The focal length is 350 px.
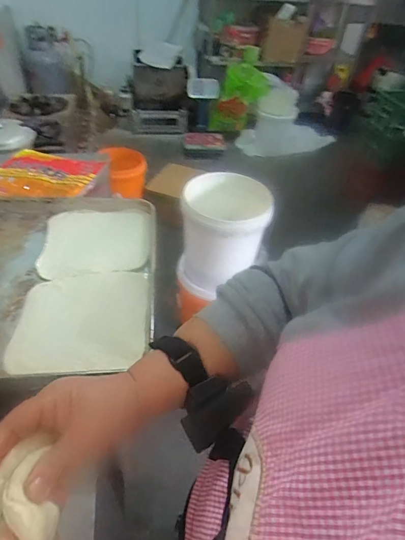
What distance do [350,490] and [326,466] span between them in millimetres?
15

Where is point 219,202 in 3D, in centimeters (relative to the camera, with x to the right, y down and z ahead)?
(6.9, -27.5, 142.3)

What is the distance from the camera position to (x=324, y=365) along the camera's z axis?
0.23 meters

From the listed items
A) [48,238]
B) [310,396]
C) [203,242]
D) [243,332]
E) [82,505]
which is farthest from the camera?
[203,242]

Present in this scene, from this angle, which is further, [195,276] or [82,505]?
[195,276]

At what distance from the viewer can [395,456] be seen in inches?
6.64

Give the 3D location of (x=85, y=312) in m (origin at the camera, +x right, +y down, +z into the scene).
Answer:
(-0.185, 0.067, 0.550)

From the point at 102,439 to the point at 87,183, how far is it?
806 millimetres

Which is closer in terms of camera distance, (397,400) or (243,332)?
(397,400)

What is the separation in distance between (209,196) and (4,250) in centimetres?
89.0

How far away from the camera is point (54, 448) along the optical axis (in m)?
0.27

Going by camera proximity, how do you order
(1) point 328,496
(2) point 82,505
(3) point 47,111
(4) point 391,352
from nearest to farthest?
(1) point 328,496, (4) point 391,352, (2) point 82,505, (3) point 47,111

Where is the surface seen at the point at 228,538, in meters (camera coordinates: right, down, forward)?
(0.016, 0.166, 0.215)

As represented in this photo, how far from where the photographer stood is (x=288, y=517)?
0.618 ft

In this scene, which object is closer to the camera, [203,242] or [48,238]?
[48,238]

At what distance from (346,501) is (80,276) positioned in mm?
527

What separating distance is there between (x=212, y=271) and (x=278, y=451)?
3.591 ft

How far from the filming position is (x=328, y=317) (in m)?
0.26

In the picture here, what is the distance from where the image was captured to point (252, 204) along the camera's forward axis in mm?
1416

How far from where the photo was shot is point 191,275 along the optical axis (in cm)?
133.1

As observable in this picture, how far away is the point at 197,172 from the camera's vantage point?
7.684 ft

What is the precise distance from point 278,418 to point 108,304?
0.40m

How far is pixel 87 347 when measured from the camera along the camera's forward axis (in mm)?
501
